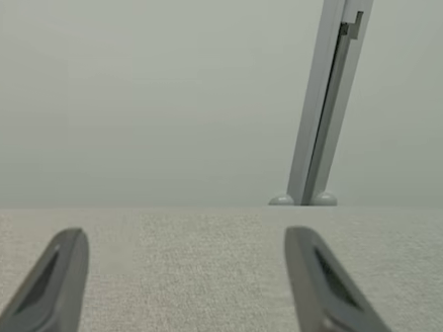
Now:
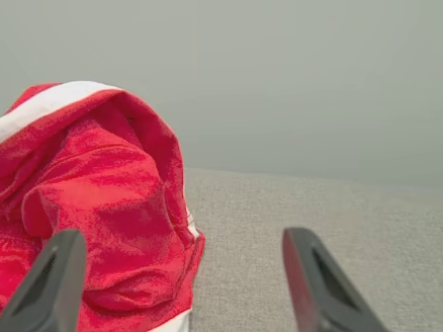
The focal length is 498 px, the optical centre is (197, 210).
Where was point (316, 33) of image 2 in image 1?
[106, 31]
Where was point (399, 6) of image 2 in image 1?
[195, 0]
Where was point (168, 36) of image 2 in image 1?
out of view
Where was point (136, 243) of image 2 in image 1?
out of view
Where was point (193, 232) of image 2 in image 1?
out of view
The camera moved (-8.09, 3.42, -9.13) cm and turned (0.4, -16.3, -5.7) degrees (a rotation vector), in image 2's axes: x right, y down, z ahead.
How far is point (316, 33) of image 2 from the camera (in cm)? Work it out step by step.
Match in image 1: (106, 31)
Lens distortion: small
With the camera's turn undone = (106, 31) rotated by (-0.4, 16.3, 5.7) degrees = (267, 35)
Shift in x = 267 - 316 = -49 px
Pixels from centre = 267 - 197 = 70 px
Depth = (focal length * move right - pixels from centre * move ahead) / shift = (498 * (-8.09) - 70 * (-9.13)) / (-49) = (-4028.82 - (-639.1)) / (-49) = -3389.72 / (-49) = 69.2 cm
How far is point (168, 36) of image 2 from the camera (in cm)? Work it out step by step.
Match in image 1: out of view, so can't triangulate
Depth by eye: about 70.8 cm
